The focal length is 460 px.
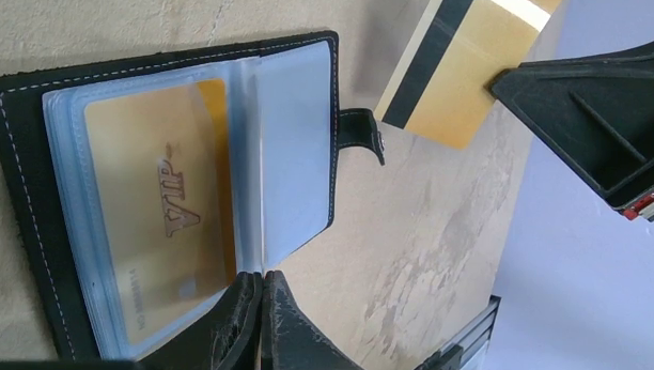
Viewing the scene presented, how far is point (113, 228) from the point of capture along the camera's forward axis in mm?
138

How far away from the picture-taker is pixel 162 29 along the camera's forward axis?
148 millimetres

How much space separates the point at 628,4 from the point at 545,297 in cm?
42.6

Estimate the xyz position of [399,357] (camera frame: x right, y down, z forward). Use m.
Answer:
(0.067, 0.162, 0.432)

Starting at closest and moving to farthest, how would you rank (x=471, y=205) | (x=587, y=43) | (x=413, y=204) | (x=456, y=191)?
(x=413, y=204), (x=456, y=191), (x=471, y=205), (x=587, y=43)

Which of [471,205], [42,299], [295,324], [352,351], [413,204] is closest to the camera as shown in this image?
[295,324]

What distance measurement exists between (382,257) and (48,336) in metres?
0.243

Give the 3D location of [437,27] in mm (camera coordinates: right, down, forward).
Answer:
(49, -70, 213)

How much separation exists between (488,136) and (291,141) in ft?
1.162

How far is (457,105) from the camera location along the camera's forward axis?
0.763 feet

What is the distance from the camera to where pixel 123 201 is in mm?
139

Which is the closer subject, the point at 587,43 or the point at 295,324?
the point at 295,324

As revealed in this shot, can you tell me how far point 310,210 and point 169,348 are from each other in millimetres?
153

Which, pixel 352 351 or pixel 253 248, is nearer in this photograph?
pixel 253 248

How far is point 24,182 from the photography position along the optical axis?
0.114m

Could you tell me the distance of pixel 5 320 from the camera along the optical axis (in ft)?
0.405

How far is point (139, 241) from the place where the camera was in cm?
14.7

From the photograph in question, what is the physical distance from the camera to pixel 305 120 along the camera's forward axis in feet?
0.685

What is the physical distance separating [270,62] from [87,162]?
84mm

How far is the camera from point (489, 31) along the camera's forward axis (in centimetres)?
21.5

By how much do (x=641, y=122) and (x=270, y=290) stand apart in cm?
20.7

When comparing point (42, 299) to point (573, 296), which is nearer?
point (42, 299)

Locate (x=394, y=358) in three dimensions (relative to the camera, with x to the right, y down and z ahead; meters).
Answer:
(0.062, 0.161, 0.425)
